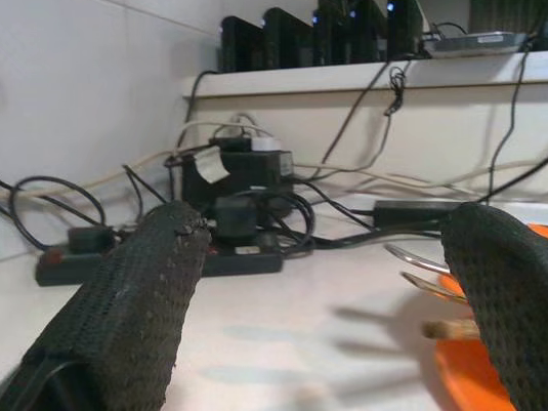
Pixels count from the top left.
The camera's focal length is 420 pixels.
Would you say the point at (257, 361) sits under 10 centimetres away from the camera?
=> no
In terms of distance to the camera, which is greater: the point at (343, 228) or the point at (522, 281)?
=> The point at (343, 228) is more distant.
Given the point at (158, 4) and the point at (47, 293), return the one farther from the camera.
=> That's the point at (158, 4).
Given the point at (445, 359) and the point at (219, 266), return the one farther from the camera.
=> The point at (219, 266) is the farther one.
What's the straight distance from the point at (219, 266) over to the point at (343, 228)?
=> It's about 22.1 centimetres.
